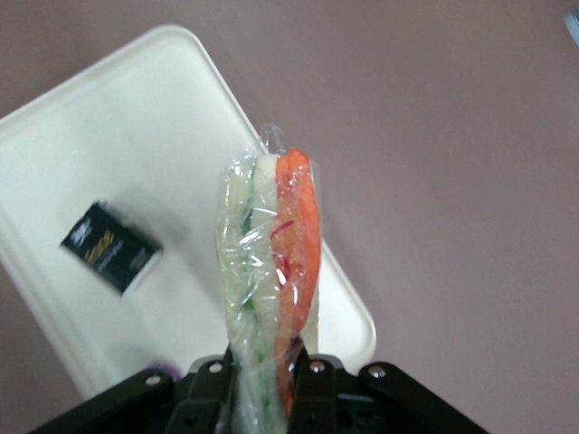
From where the camera sits, does the box at (109, 248) lie nearer than the sandwich at (270, 288)?
A) Yes B) No
B
How far do you reckon pixel (344, 204) is from the box at (109, 248)?
A) 0.418 metres B) 0.220 metres
B
Taking 0.47 metres as the threshold, is pixel (362, 40) beyond it from the camera?
A) No B) Yes
A
distance pixel (199, 54) and the sandwich at (270, 288)
A) 0.443 metres B) 0.294 metres
B
What distance is pixel (69, 194) from the camera at?
A) 0.337 metres B) 0.626 metres
A
